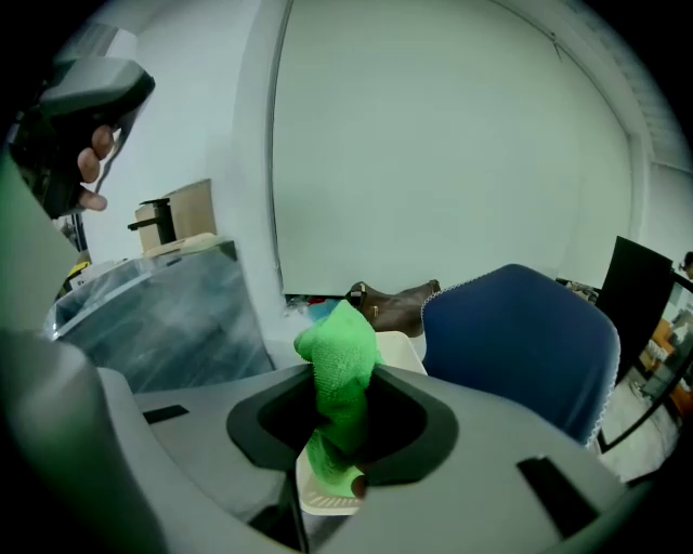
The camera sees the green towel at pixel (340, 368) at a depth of 8.6 cm.
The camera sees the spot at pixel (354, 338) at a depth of 9.5 cm.
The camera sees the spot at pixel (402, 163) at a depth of 50.5 cm.
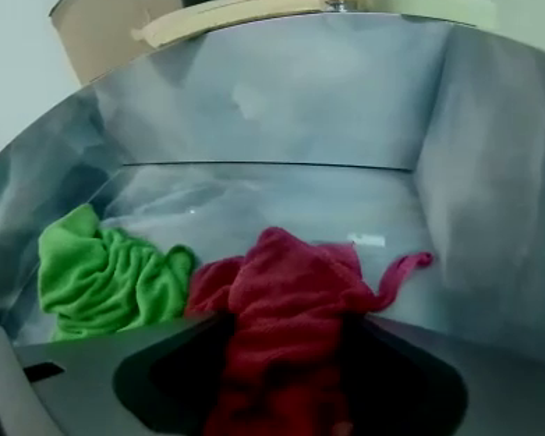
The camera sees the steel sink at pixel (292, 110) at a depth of 16.2 cm.
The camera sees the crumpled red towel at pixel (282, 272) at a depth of 10.0 cm.
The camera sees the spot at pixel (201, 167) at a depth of 24.1 cm.
